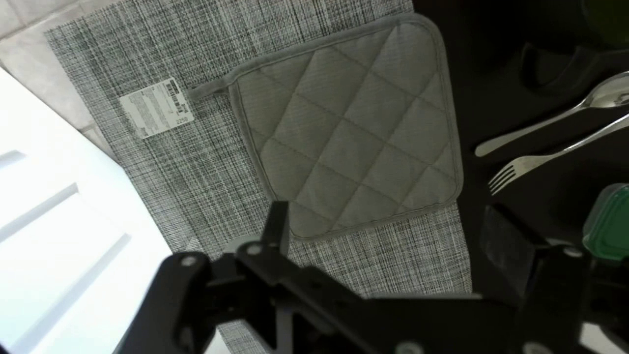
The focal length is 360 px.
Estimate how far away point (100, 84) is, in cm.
34.6
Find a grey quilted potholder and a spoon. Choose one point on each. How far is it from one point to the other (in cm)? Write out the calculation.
Grey quilted potholder: at (341, 100), depth: about 35.7 cm
Spoon: at (608, 96), depth: about 35.3 cm
Offset in the image plane: about 26.0 cm
Depth offset = 35.7 - 35.3 = 0.4 cm
Straight-line distance = sqrt(offset in the image plane^2 + depth offset^2) = sqrt(26.0^2 + 0.4^2) = 26.0 cm
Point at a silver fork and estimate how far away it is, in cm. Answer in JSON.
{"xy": [525, 163], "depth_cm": 38.8}
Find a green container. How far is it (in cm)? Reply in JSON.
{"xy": [606, 227], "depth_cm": 38.6}
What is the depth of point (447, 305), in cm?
9.4
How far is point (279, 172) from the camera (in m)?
0.38
